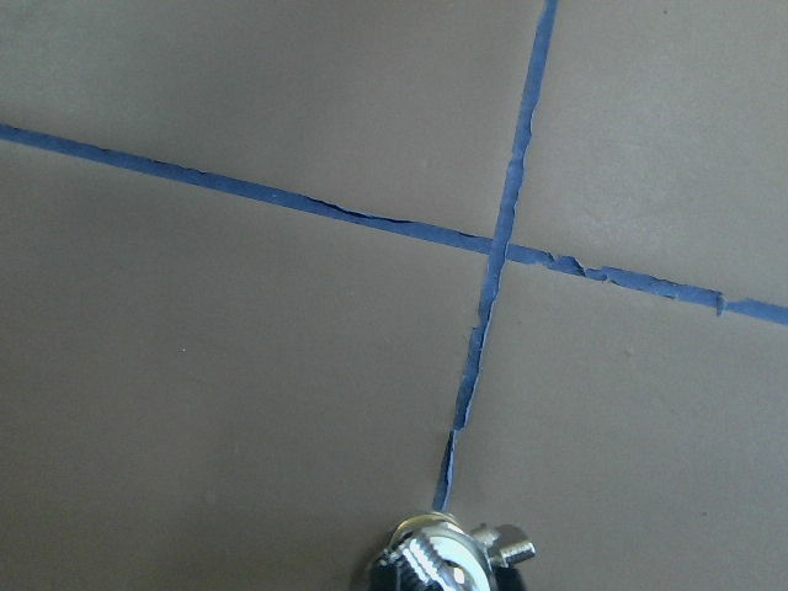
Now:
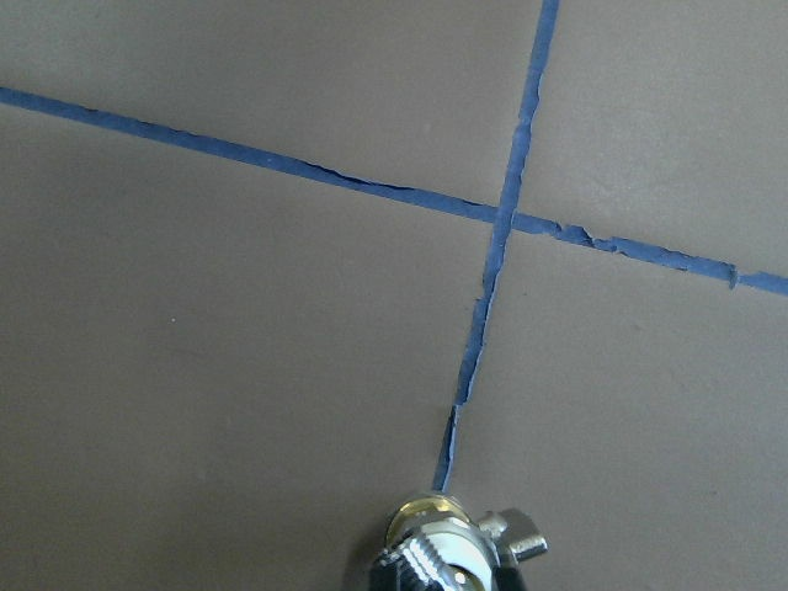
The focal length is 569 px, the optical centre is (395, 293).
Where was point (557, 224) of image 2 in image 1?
[549, 255]
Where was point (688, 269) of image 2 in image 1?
[677, 296]
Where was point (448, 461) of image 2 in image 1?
[447, 484]
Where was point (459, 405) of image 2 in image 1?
[457, 430]
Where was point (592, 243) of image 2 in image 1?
[584, 272]
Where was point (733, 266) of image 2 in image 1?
[720, 293]
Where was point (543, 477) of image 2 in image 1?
[538, 499]
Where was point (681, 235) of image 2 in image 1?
[669, 264]
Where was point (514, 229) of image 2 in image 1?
[508, 260]
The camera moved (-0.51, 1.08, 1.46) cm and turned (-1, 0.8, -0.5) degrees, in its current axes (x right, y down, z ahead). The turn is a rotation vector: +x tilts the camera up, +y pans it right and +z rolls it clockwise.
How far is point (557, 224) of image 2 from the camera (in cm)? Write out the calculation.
In image 1: (549, 255)
Lens distortion: small
Corrected for the turn = (549, 255) rotated by (1, -0.8, 0.5) degrees = (541, 246)
Shift in y = 246 - 224 = 22 px
Pixels from centre = 246 - 293 = -47 px
Depth = (focal length * move down - pixels from centre * move ahead) / shift = (569 * 1.08 - (-47) * 1.46) / 22 = (614.52 - (-68.62)) / 22 = 683.14 / 22 = 31.1 cm
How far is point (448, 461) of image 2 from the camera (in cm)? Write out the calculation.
In image 1: (447, 484)
Lens distortion: small
Corrected for the turn = (447, 484) rotated by (1, -0.8, 0.5) degrees = (437, 473)
Shift in y = 473 - 461 = 12 px
Pixels from centre = 473 - 293 = 180 px
Depth = (focal length * move down - pixels from centre * move ahead) / shift = (569 * 1.08 - 180 * 1.46) / 12 = (614.52 - 262.8) / 12 = 351.72 / 12 = 29.3 cm
